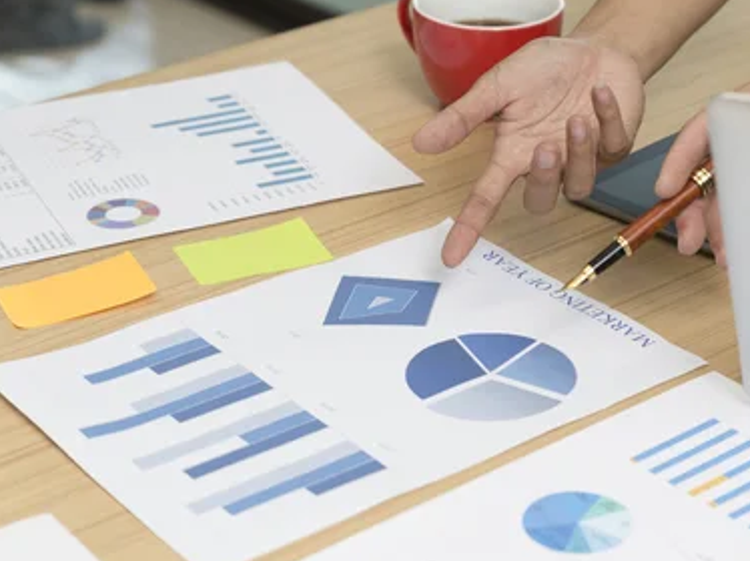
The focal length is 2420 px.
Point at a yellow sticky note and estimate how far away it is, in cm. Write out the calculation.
Location: (75, 293)
Edge pixels: (5, 309), (147, 275)
Apparent size = sqrt((147 - 5)^2 + (309 - 275)^2) = 146 px
Real size ≈ 7.5 cm
Depth = focal length * real size / apparent size = 2420 * 7.5 / 146 = 124.3 cm
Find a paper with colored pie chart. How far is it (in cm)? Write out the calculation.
Location: (315, 385)
Edge pixels: (51, 433), (700, 361)
Apparent size = sqrt((700 - 51)^2 + (433 - 361)^2) = 653 px
Real size ≈ 31.8 cm
Depth = focal length * real size / apparent size = 2420 * 31.8 / 653 = 117.8 cm
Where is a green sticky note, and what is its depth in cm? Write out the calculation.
Location: (253, 253)
Edge pixels: (183, 263), (321, 243)
Apparent size = sqrt((321 - 183)^2 + (263 - 243)^2) = 139 px
Real size ≈ 7.5 cm
Depth = focal length * real size / apparent size = 2420 * 7.5 / 139 = 130.6 cm
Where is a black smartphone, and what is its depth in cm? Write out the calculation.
Location: (632, 187)
Edge pixels: (604, 215), (674, 139)
Apparent size = sqrt((674 - 604)^2 + (215 - 139)^2) = 103 px
Real size ≈ 5.8 cm
Depth = focal length * real size / apparent size = 2420 * 5.8 / 103 = 136.3 cm
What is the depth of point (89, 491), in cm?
110.6
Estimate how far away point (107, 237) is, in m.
1.302
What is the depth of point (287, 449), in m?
1.132
